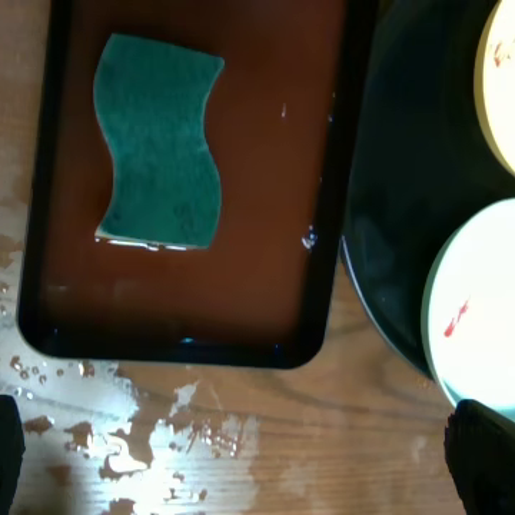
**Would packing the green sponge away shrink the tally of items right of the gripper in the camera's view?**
No.

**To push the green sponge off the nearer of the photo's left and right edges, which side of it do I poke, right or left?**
Right.

